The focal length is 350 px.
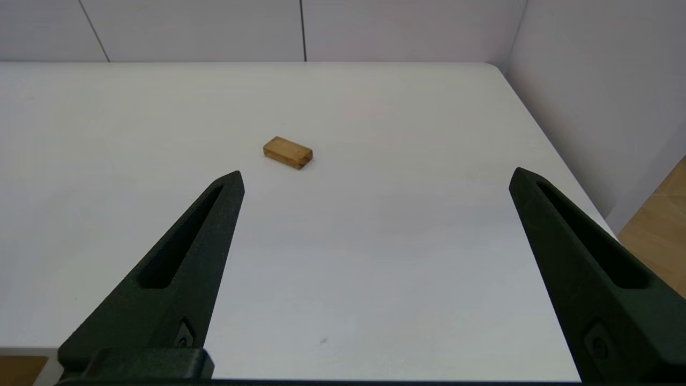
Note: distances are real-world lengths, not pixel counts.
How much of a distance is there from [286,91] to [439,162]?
299mm

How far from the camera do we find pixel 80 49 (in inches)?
26.70

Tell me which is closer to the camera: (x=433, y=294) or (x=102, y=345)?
(x=102, y=345)

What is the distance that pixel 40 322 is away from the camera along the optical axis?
0.952ft

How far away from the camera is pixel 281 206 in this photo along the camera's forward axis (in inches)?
15.32

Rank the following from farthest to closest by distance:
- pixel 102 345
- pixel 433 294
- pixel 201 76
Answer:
pixel 201 76 > pixel 433 294 > pixel 102 345

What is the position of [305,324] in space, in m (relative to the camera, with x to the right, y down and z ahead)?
(-0.032, 0.107, 0.286)

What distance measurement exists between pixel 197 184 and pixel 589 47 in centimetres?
53.1

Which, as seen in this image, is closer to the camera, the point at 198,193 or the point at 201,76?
the point at 198,193

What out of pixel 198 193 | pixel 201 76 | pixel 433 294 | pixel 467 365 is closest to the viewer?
pixel 467 365

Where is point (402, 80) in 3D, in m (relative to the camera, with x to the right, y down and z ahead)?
(0.105, -0.207, 0.621)

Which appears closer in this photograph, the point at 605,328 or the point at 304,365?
the point at 605,328

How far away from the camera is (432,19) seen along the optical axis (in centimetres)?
62.7

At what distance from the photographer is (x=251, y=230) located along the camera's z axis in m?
0.363

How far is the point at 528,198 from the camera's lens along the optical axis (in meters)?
0.112

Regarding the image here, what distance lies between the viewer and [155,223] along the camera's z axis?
372 millimetres

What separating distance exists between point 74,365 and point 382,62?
2.287ft

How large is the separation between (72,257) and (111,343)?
1.181 feet

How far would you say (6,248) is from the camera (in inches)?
13.72

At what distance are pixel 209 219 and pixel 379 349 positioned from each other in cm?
21.9

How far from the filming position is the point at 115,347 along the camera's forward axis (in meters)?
0.060

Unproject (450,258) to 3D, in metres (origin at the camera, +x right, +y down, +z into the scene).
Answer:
(0.103, 0.061, 0.333)

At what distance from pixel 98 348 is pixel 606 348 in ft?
0.336
